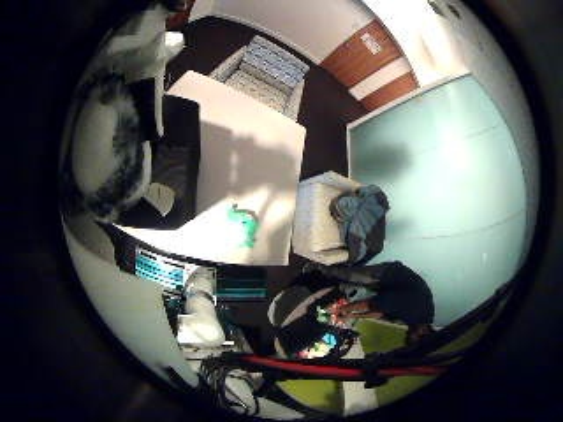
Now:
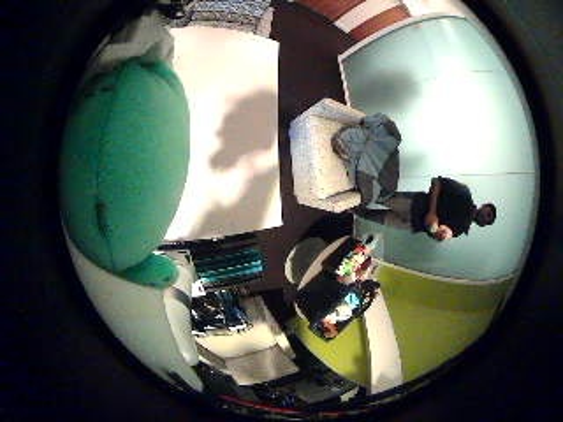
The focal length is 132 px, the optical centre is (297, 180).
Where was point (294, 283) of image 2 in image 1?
[275, 325]
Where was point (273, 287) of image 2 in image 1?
[253, 324]
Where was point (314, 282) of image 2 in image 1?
[297, 322]
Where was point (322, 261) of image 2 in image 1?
[307, 305]
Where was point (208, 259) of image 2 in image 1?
[227, 279]
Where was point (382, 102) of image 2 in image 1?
[380, 172]
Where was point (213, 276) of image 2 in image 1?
[227, 293]
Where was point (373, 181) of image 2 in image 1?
[361, 242]
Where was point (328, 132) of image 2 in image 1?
[327, 198]
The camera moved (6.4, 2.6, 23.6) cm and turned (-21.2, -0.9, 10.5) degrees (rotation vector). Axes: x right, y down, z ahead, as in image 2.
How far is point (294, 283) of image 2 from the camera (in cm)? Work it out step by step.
Match in image 1: (275, 325)
Lens distortion: too large to triangulate
Depth ≈ 132.3 cm
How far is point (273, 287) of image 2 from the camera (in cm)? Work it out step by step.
Match in image 1: (253, 324)
Lens distortion: too large to triangulate
Depth ≈ 118.2 cm
